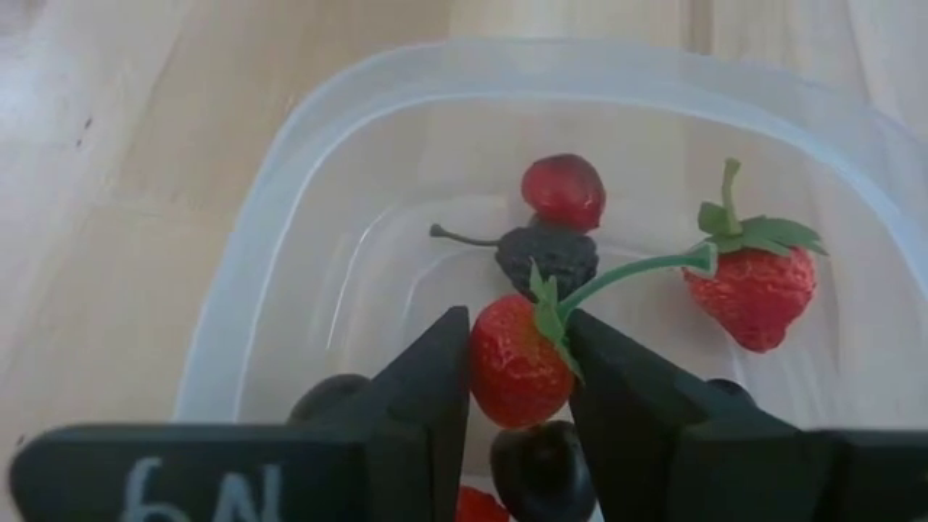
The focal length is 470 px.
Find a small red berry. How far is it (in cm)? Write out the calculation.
Position in the image: (563, 190)
Opposite edges: (522, 178), (604, 200)
Apparent size = √((604 − 522)² + (200 − 178)²) = 85 px
Real size ≈ 2.4 cm
Depth = focal length × real size ÷ apparent size = 470 × 2.4 ÷ 85 = 13.3 cm
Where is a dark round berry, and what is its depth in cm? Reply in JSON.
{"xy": [538, 460], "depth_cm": 10.0}
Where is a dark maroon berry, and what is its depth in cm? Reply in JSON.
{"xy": [548, 257], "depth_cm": 11.8}
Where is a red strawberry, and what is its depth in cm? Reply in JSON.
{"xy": [518, 360], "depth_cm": 9.2}
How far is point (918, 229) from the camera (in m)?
0.162
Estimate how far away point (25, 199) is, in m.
0.137
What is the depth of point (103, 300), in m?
0.130
